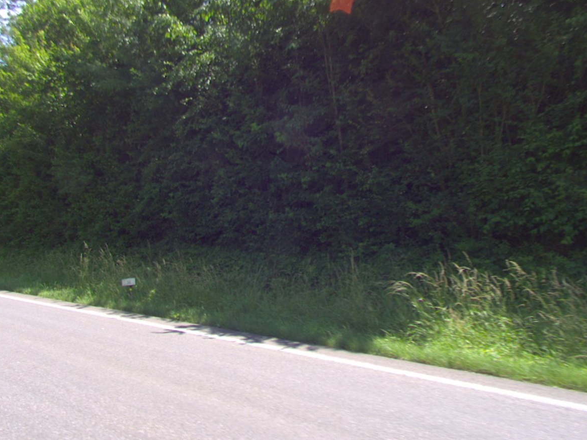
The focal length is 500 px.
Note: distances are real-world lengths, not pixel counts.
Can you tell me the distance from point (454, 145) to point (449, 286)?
291 centimetres

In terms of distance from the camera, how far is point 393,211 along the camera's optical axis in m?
11.5

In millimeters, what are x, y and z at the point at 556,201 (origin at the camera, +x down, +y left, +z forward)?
(-313, -4625, 9300)

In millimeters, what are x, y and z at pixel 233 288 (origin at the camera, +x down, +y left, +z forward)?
(1513, 1373, 11331)

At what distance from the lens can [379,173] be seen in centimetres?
1189

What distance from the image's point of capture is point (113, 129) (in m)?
16.9

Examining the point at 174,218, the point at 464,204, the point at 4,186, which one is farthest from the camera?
the point at 4,186

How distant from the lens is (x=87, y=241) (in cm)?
1676

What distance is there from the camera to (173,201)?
1593cm

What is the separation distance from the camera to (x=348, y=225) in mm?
11679

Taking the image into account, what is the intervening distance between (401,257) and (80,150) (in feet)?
44.4

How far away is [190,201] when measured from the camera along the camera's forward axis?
14.2 metres

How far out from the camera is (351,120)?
450 inches

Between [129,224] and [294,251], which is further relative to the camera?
[129,224]

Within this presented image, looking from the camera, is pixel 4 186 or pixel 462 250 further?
pixel 4 186

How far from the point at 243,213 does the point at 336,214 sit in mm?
3007

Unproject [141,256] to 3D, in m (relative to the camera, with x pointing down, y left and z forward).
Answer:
(1.16, 5.05, 16.27)

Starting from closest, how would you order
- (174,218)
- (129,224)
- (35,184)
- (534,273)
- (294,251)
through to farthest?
(534,273) → (294,251) → (174,218) → (129,224) → (35,184)

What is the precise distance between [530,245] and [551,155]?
212cm

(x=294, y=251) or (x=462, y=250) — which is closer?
(x=462, y=250)

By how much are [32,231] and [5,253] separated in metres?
3.30

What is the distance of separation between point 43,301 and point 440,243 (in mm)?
8603

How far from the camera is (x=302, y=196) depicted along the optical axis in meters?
11.6
